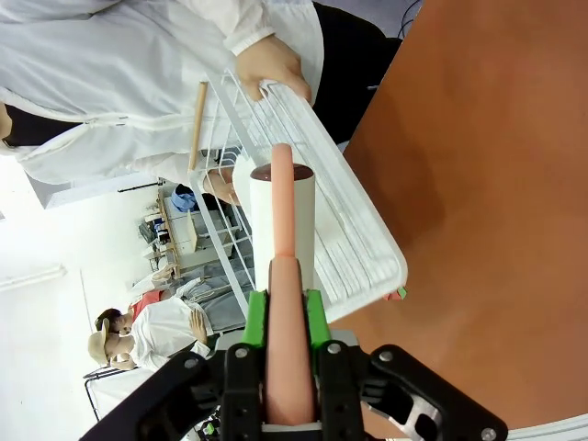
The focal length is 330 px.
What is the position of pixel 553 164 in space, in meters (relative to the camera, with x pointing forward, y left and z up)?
(0.288, -0.289, 0.069)

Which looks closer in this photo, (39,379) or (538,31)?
(538,31)

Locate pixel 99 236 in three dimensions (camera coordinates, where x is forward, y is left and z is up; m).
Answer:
(4.332, 2.854, -0.144)

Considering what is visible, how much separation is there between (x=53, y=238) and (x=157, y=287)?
9.647 feet

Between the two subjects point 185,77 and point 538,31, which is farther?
point 185,77

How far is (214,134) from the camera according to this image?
0.62m

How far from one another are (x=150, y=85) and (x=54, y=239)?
15.552ft

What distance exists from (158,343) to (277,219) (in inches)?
67.81

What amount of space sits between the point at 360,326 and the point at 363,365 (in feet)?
2.20

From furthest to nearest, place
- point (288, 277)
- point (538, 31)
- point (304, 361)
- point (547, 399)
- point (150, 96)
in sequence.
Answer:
point (150, 96) → point (547, 399) → point (538, 31) → point (288, 277) → point (304, 361)

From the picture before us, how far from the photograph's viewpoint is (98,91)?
1.457 ft

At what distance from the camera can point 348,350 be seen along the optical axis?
11.6cm

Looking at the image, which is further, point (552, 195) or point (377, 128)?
point (377, 128)

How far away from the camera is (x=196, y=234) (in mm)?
4368

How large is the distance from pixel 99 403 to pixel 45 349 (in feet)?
4.46

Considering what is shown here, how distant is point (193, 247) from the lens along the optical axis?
453.9 cm

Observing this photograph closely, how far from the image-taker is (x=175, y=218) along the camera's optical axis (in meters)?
4.76

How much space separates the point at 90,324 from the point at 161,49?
13.980 feet

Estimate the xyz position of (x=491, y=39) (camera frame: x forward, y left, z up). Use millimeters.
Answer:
(311, -241, 228)

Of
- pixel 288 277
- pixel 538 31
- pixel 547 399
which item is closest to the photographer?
pixel 288 277

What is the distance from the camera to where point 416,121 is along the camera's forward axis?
465 millimetres

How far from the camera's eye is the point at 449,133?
1.364 ft

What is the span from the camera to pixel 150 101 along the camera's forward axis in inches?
19.93
